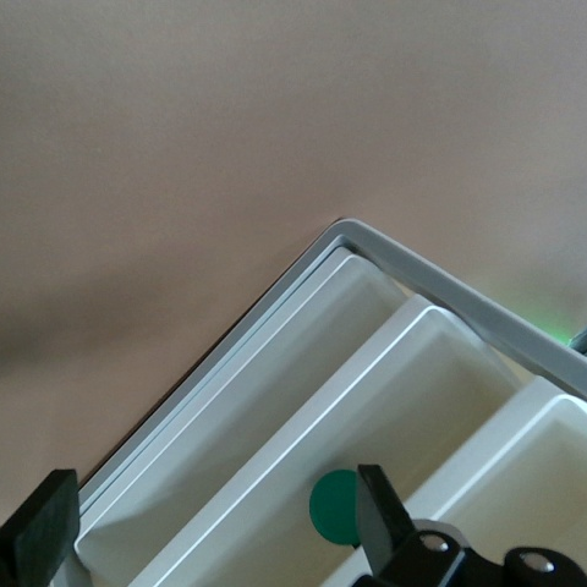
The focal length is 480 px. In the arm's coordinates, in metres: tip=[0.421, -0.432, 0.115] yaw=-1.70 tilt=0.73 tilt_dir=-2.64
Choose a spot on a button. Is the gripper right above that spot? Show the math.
Button: pixel (333, 509)
Spot straight below the gripper: (120, 294)
Offset right in the image: about 0.068 m
Offset up in the image: about -0.100 m
Image right, in the arm's axes = (cos(yaw), sin(yaw)) = (cos(-1.70), sin(-1.70)) = (-0.129, -0.992)
Image up, in the arm's axes = (-sin(yaw), cos(yaw)) = (0.992, -0.129)
Move = offset right * image right + offset up * image up = 0.068 * (-0.129, -0.992) + (-0.100) * (0.992, -0.129) = (-0.108, -0.055) m
Target = tip + move = (0.421, -0.432) + (-0.108, -0.055) = (0.313, -0.487) m
Length of the move = sqrt((-0.108)^2 + (-0.055)^2) = 0.121 m
Lined up (within 0.02 m)? 0.121 >= 0.02, so no
